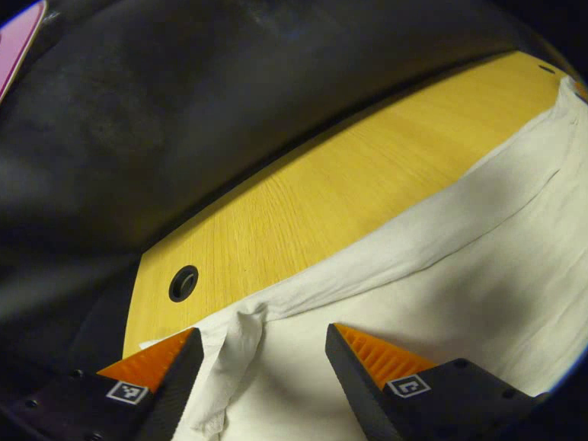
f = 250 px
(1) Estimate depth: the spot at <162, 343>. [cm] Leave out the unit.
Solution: 10.5
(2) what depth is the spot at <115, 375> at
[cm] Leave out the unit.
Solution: 6.2
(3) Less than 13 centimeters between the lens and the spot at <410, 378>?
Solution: yes
